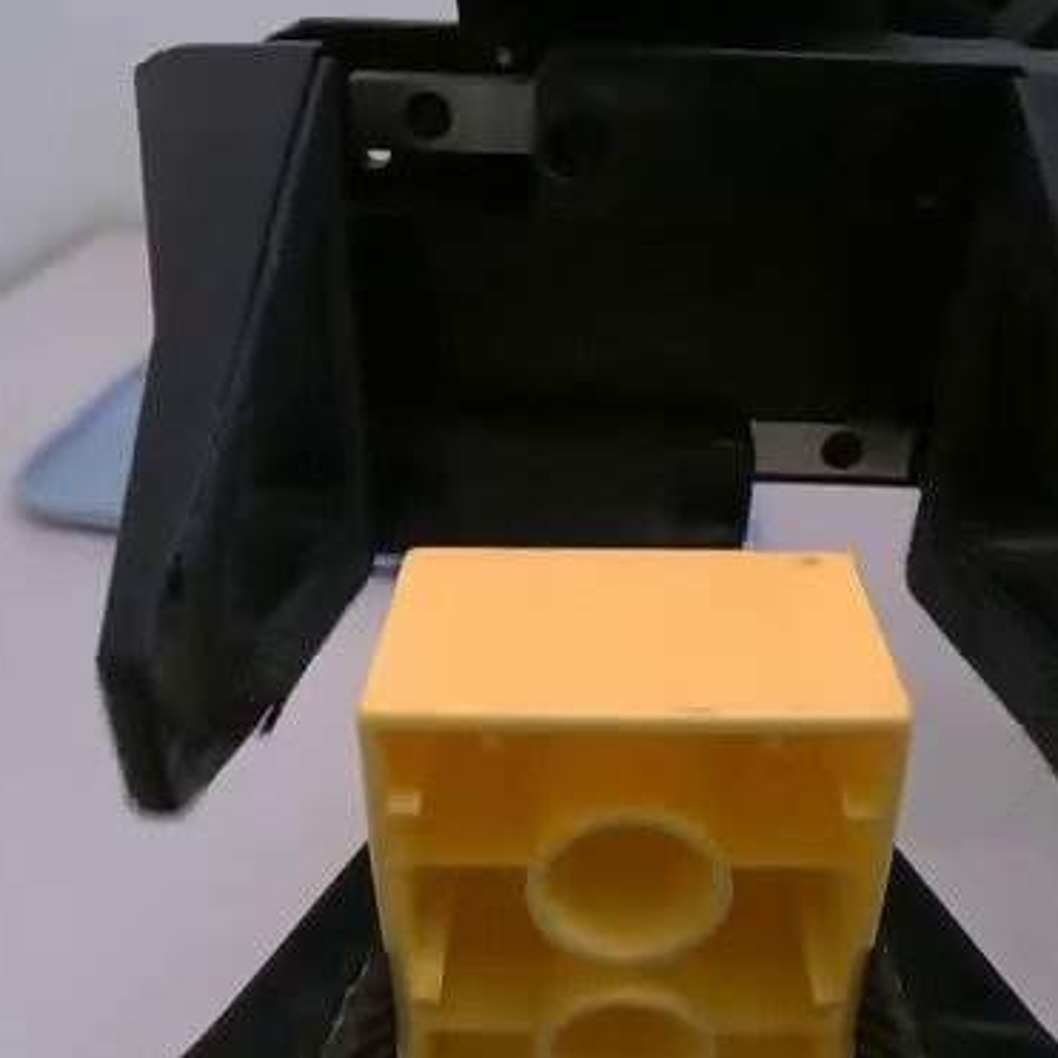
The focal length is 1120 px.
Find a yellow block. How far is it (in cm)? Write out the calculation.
Position in the image: (631, 648)
Edges: (372, 852), (891, 852)
Apparent size = 891 − 372 = 519 px
Real size ≈ 3.1 cm
Depth = focal length × real size / apparent size = 1120 × 3.1 / 519 = 6.7 cm
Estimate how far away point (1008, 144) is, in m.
0.117
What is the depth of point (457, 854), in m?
0.067
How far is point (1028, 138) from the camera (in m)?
0.110
